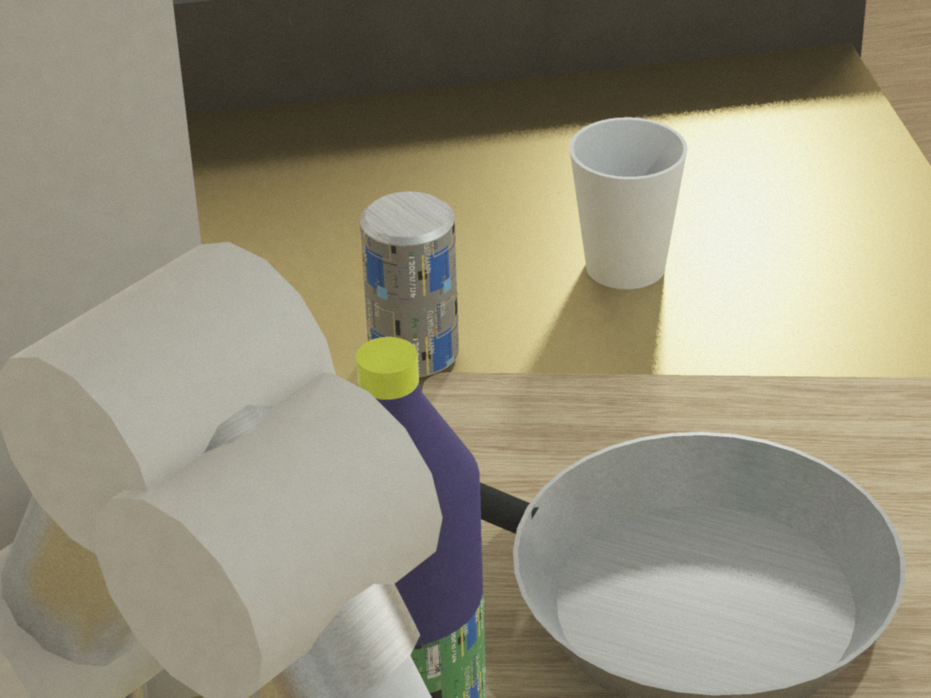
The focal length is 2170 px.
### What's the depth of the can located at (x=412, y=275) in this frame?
4.9 feet

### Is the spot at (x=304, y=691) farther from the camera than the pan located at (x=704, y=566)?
nope

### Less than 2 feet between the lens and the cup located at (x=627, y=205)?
nope

